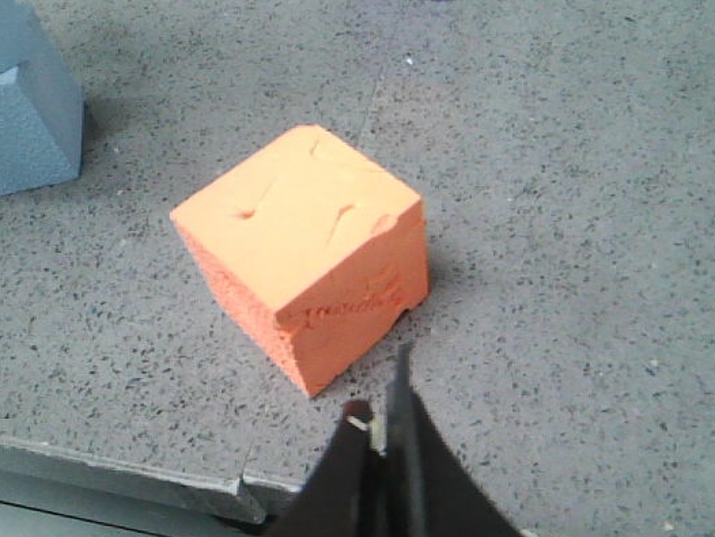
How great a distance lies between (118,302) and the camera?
0.928ft

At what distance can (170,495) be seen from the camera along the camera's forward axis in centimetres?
24.5

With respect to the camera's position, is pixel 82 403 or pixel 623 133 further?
pixel 623 133

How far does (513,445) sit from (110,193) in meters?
0.217

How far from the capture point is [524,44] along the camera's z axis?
352 millimetres

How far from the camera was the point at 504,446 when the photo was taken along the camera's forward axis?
22.6 centimetres

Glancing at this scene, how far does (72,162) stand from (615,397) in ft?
0.861

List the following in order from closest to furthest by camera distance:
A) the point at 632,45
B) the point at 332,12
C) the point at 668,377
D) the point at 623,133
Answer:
1. the point at 668,377
2. the point at 623,133
3. the point at 632,45
4. the point at 332,12

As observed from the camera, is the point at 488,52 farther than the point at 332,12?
No

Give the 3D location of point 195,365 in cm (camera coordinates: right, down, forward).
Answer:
(-6.3, 3.7, 26.0)

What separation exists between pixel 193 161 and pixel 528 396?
0.639ft

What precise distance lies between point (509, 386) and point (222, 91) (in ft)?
0.724

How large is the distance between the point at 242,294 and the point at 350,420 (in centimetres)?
12.1

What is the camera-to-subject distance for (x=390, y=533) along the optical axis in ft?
0.327

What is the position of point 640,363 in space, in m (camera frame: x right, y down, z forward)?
(0.101, 0.034, 0.238)

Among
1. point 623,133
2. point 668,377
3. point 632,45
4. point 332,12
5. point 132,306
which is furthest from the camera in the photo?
point 332,12

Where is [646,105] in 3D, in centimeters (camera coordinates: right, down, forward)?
(13.6, -7.7, 31.4)

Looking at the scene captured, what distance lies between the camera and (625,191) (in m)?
0.285

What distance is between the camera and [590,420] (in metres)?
0.228

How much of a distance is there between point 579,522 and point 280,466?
9.9cm

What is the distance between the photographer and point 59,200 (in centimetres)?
32.3

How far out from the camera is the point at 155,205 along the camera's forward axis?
0.314m

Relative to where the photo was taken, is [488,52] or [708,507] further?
[488,52]
